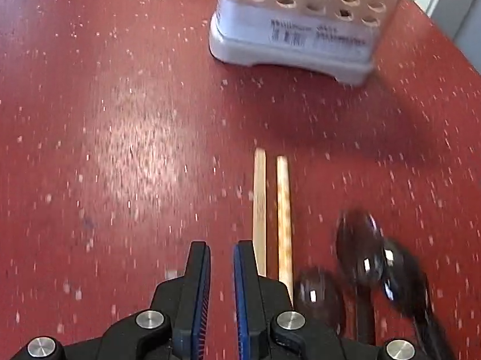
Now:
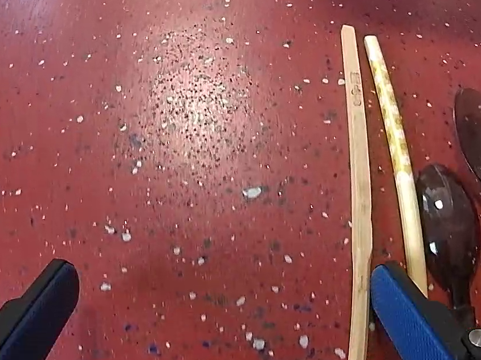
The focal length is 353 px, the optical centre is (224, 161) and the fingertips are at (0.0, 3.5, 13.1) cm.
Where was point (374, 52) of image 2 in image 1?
[281, 173]
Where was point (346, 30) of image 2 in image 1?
[259, 154]
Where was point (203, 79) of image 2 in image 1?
[145, 182]
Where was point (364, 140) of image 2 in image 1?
[262, 244]
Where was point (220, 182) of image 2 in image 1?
[148, 265]
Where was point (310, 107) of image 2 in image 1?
[223, 215]
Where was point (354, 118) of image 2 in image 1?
[256, 226]
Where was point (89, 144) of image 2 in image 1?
[55, 220]
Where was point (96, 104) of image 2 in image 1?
[62, 188]
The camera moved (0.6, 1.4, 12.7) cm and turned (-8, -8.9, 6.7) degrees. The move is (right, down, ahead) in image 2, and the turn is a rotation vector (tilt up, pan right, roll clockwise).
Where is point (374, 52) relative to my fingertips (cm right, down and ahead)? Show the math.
In image 1: (281, 173)
Lens distortion: too large to triangulate
Depth by eye ≈ 16.3 cm
Right of the camera ≈ 7.7 cm
Down from the camera ≈ -5.6 cm
From the fingertips = (right, down, depth) - fingertips = (7.7, -5.6, 16.3) - (0.0, 3.5, 13.1) = (7.7, -9.1, 3.2) cm
Between the fingers? no
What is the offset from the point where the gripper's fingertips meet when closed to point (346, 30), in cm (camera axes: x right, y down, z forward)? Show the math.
In image 1: (259, 154)
Lens distortion: too large to triangulate
Depth by eye ≈ 17.3 cm
Right of the camera ≈ 6.6 cm
Down from the camera ≈ -7.1 cm
From the fingertips = (right, down, depth) - fingertips = (6.6, -7.1, 17.3) - (0.0, 3.5, 13.1) = (6.6, -10.6, 4.2) cm
Between the fingers? no
